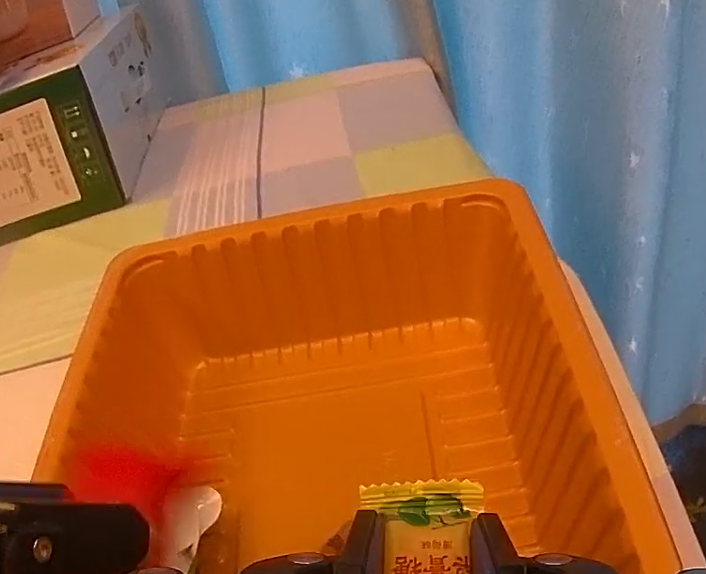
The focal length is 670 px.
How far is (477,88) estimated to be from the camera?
79.9cm

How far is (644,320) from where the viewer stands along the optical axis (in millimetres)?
920

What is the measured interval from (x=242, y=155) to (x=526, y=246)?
13.93 inches

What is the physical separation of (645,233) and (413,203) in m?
0.59

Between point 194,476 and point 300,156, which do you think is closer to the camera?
point 194,476

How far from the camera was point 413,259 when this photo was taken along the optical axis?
35.1cm

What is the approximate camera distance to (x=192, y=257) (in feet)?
1.15

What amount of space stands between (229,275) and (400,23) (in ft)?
1.58

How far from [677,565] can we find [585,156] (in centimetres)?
73.3

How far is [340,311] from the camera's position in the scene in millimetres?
362

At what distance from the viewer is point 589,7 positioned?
0.70 metres

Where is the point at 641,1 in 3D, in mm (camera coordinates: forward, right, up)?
(647, 299, 317)

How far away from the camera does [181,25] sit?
729 mm

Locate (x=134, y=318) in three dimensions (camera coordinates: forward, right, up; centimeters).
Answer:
(33.7, -11.2, -1.4)

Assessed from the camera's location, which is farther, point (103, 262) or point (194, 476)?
point (103, 262)

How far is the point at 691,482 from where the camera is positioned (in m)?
1.08

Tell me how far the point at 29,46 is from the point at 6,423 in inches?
15.71

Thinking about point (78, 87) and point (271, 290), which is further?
point (78, 87)

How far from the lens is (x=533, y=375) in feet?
0.89

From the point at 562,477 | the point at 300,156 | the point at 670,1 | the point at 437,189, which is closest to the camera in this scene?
the point at 562,477

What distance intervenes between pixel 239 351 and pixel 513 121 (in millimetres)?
585

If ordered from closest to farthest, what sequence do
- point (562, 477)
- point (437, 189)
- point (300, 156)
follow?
point (562, 477), point (437, 189), point (300, 156)

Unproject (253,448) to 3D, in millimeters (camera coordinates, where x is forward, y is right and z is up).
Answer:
(319, -49, -76)
